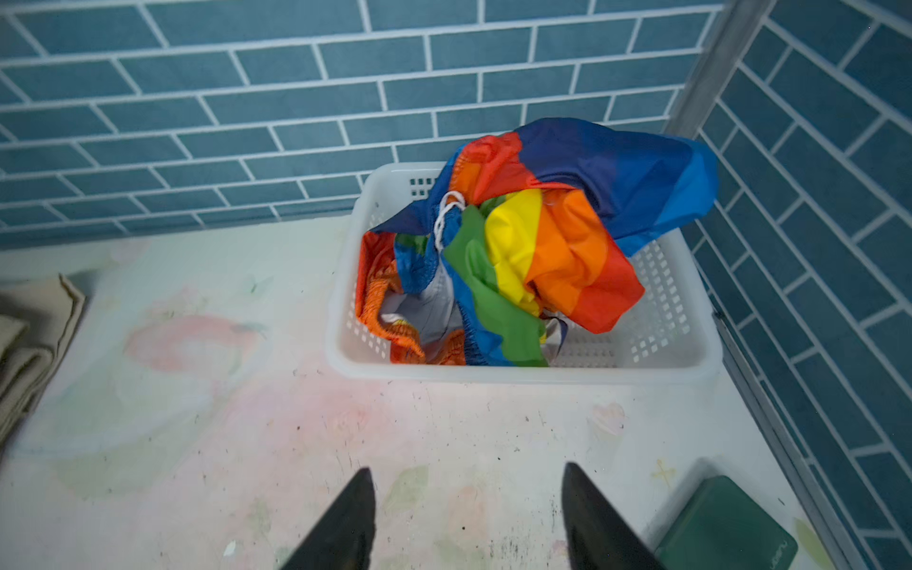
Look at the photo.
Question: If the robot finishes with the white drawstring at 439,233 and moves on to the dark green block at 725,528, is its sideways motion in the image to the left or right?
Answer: right

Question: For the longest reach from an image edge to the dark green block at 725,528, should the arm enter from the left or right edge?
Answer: left

